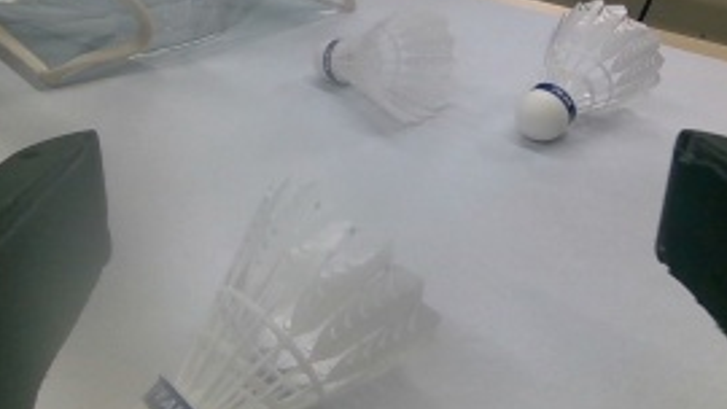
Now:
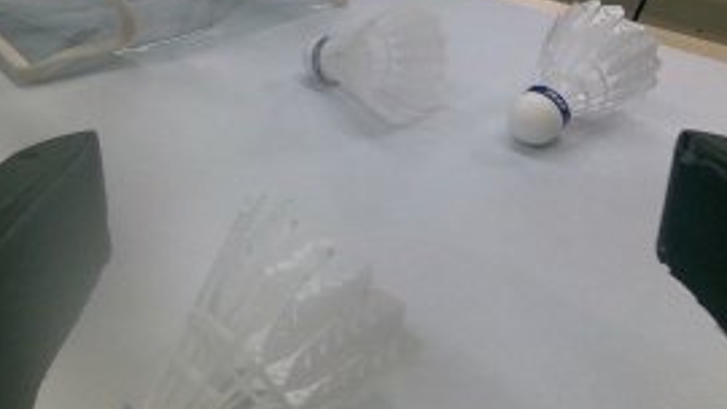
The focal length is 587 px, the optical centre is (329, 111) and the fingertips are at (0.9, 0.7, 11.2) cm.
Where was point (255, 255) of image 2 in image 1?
[281, 235]
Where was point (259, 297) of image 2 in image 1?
[286, 274]
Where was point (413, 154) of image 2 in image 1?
[424, 151]
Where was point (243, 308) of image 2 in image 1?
[271, 284]
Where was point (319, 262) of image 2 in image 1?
[341, 240]
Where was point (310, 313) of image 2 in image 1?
[335, 288]
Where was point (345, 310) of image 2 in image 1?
[368, 285]
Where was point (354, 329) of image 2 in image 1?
[376, 303]
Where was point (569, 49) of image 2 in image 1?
[573, 48]
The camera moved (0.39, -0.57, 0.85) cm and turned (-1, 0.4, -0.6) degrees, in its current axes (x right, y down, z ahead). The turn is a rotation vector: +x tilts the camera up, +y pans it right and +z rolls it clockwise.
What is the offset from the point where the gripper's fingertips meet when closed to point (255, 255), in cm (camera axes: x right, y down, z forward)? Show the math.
Same point in image 1: (281, 235)
Lens distortion: small
With the camera's turn undone = (281, 235) rotated by (1, -0.4, 0.6) degrees = (276, 224)
Disparity in y = 224 - 255 = -31 px
Pixels from centre = 224 - 111 = 113 px
Depth = (focal length * move down - pixels from centre * move ahead) / disparity = (587 * (-0.57) - 113 * 0.85) / (-31) = (-334.59 - 96.05) / (-31) = -430.64 / (-31) = 13.9 cm
Right of the camera = (x - centre x) * depth / focal length = (255 - 329) * 13.9 / 587 = -1.8 cm
Down from the camera = (y - centre y) * depth / focal length = (255 - 111) * 13.9 / 587 = 3.4 cm
Offset = (right, down, depth) - fingertips = (-1.8, 3.4, 13.9) - (0.9, 0.7, 11.2) = (-2.7, 2.7, 2.7) cm
Would the fingertips close on that exact spot? no
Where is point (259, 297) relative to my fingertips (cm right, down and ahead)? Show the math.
Same point in image 1: (286, 274)
Lens distortion: small
With the camera's turn undone = (286, 274) rotated by (1, -0.4, 0.6) degrees = (280, 263)
Disparity in y = 263 - 297 = -34 px
Pixels from centre = 263 - 111 = 152 px
Depth = (focal length * move down - pixels from centre * move ahead) / disparity = (587 * (-0.57) - 152 * 0.85) / (-34) = (-334.59 - 129.2) / (-34) = -463.79 / (-34) = 13.6 cm
Right of the camera = (x - centre x) * depth / focal length = (259 - 329) * 13.6 / 587 = -1.6 cm
Down from the camera = (y - centre y) * depth / focal length = (297 - 111) * 13.6 / 587 = 4.3 cm
Offset = (right, down, depth) - fingertips = (-1.6, 4.3, 13.6) - (0.9, 0.7, 11.2) = (-2.5, 3.6, 2.4) cm
Would the fingertips close on that exact spot? no
